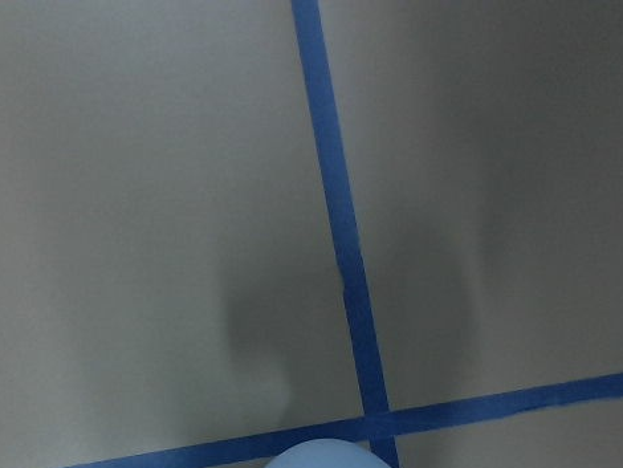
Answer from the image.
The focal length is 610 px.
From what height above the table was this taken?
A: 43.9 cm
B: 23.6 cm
B
